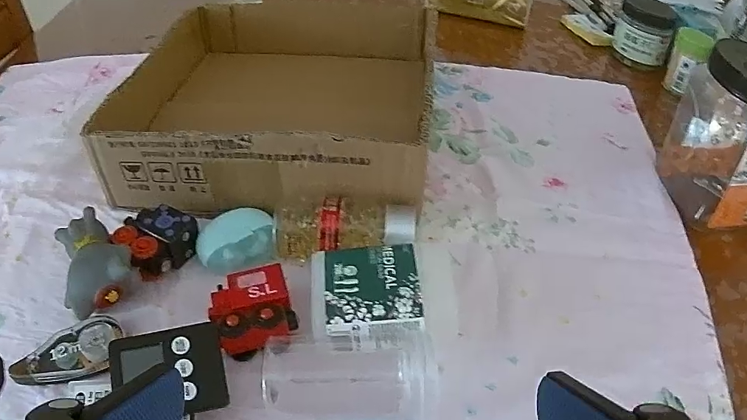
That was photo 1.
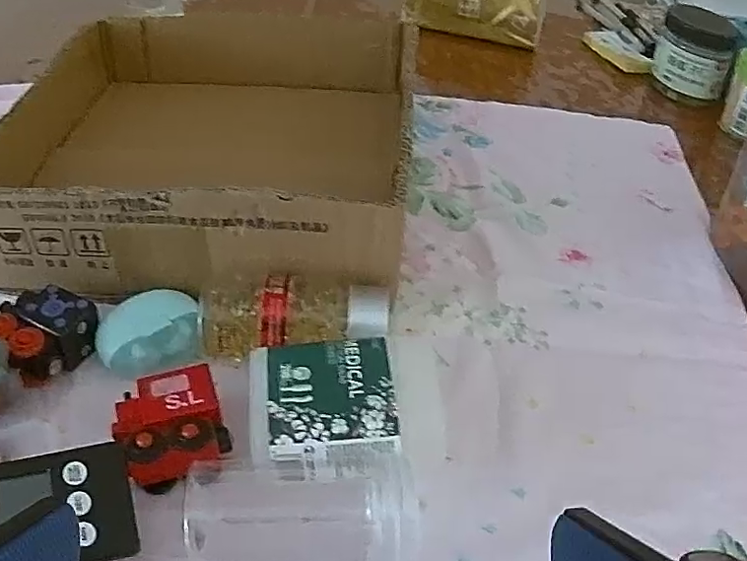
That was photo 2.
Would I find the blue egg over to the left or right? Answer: left
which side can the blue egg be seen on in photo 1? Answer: left
